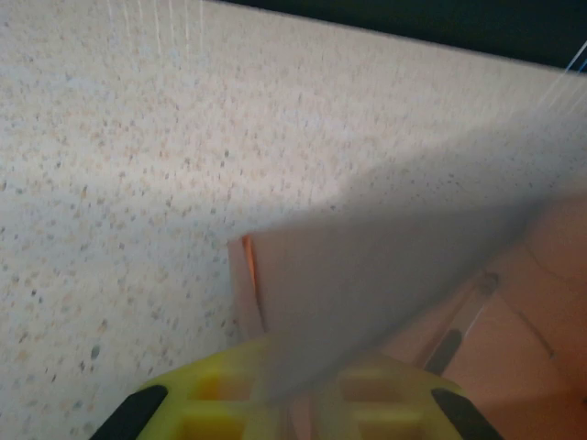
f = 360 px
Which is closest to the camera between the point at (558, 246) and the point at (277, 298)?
point at (277, 298)
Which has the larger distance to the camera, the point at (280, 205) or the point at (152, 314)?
point at (280, 205)
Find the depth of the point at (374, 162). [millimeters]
265
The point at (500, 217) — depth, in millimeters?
251
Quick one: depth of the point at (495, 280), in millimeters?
213
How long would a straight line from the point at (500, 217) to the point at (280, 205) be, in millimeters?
158
